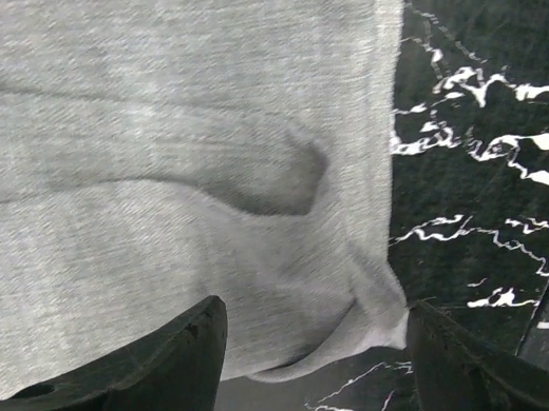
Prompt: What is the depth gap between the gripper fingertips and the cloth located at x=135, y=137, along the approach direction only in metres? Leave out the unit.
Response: 0.029

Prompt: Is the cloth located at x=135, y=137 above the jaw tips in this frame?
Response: yes

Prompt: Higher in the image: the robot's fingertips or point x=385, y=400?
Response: the robot's fingertips

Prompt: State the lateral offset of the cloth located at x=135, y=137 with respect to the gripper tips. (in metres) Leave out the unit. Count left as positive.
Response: 0.052

